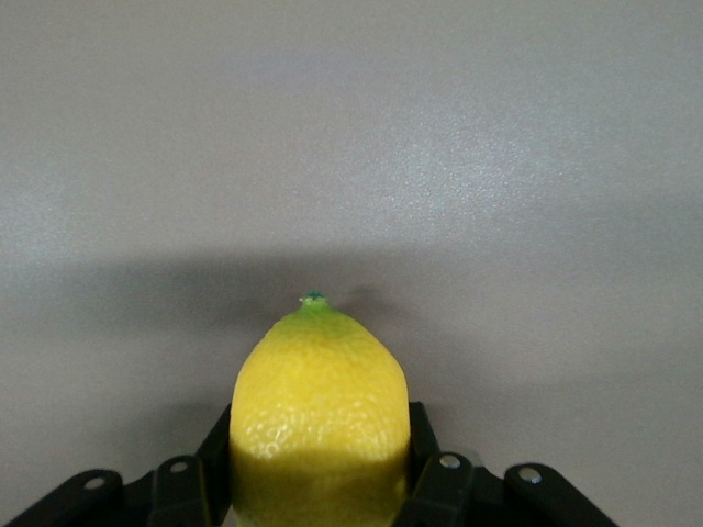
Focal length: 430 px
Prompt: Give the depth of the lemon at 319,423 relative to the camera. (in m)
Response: 0.114 m

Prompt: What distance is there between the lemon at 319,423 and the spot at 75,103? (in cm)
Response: 15.0 cm

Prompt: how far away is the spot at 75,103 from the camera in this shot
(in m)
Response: 0.161 m

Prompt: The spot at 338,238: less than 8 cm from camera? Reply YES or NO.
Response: NO

